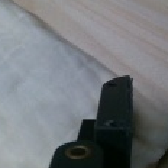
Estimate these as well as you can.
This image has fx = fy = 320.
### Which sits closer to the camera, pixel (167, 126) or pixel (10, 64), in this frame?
pixel (167, 126)

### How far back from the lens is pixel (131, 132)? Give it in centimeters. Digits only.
7.3

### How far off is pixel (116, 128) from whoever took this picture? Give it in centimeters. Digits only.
7.1

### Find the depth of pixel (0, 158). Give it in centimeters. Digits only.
12.2

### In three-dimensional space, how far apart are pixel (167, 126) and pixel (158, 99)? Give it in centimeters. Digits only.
1.8

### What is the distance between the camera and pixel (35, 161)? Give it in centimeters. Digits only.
10.4

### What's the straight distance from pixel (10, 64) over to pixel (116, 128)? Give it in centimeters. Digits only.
8.0

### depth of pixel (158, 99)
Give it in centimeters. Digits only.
10.6

